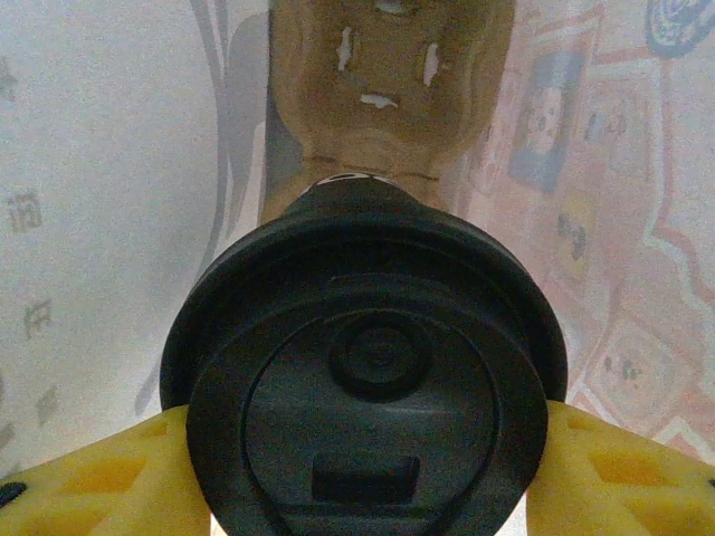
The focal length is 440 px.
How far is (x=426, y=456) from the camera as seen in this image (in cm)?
8.3

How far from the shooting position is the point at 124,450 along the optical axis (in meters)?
0.073

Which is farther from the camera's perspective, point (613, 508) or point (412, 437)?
point (412, 437)

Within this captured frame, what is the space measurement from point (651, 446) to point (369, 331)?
5.1 cm

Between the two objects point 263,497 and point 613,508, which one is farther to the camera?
point 263,497

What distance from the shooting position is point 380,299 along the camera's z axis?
70 millimetres

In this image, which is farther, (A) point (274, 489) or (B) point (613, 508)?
(A) point (274, 489)

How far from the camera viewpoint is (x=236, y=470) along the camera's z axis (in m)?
0.080

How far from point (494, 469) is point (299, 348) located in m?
0.044

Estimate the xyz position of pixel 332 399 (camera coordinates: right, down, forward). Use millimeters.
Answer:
(-5, 24, 79)

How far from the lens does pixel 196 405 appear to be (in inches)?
2.99

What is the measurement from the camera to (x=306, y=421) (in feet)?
0.264

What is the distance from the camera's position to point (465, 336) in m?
0.073

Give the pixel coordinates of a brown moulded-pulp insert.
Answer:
(379,79)

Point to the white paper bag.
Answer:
[91,166]

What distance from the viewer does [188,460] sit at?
8.2 centimetres

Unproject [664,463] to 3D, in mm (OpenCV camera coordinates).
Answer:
(49, 32, 70)

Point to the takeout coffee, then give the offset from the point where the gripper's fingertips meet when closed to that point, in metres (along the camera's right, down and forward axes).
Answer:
[369,356], offset (0.001, -0.020, -0.015)

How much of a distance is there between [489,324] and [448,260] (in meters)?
0.015

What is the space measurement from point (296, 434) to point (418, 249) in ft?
0.135
